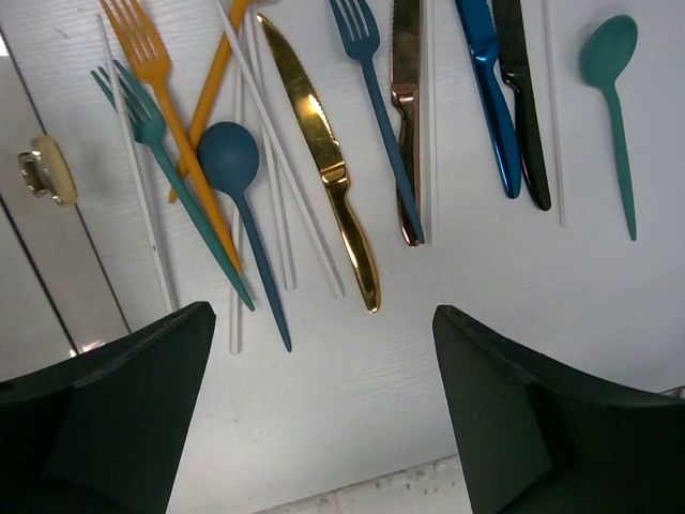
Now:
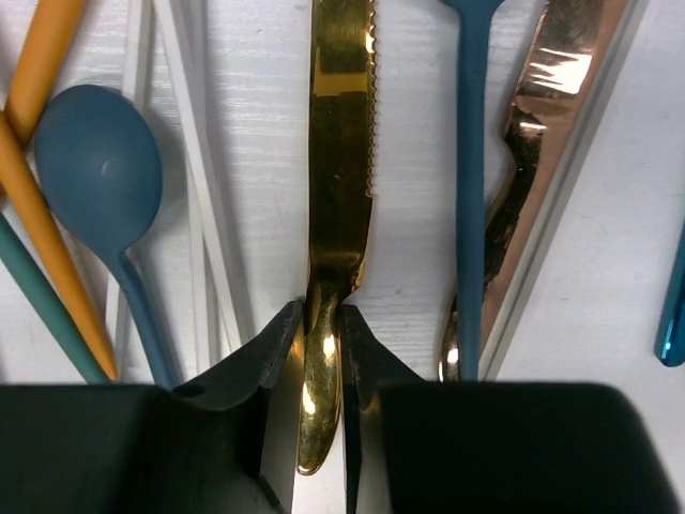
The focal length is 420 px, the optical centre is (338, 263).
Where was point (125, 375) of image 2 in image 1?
[241, 275]
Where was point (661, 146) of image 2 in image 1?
[460, 94]
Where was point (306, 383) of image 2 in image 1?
[338, 246]
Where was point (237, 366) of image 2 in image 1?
on the gripper
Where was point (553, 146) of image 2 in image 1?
[415, 103]
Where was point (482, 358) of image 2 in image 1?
[422, 220]
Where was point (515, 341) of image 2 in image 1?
[435, 206]
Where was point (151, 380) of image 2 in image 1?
[255, 276]
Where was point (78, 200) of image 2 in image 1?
[222, 170]
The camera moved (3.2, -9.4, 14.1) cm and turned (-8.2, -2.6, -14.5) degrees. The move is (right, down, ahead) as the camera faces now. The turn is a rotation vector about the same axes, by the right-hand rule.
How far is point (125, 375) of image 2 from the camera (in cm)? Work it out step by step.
Match in image 1: (241, 275)
Lens distortion: small
Without the rotation = (241, 275) rotated by (8.2, 2.6, 14.5) degrees = (268, 193)
Parallax in y = 193 − 375 = -182 px
Pixels from centre = 193 − 263 = -70 px
Depth = (focal length × move down − pixels from centre × move ahead) ÷ parallax = (420 × (-9.4) − (-70) × 14.1) ÷ (-182) = (-3948 − (-987)) ÷ (-182) = -2961 ÷ (-182) = 16.3 cm
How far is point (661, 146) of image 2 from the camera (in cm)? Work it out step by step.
Match in image 1: (460, 94)
Lens distortion: small
Without the rotation = (460, 94) rotated by (8.2, 2.6, 14.5) degrees = (540, 59)
Parallax in x = 540 − 661 = -121 px
Pixels from centre = 540 − 338 = 202 px
Depth = (focal length × move right − pixels from centre × move ahead) ÷ parallax = (420 × 3.2 − 202 × 14.1) ÷ (-121) = (1344 − 2848.2) ÷ (-121) = -1504.2 ÷ (-121) = 12.4 cm
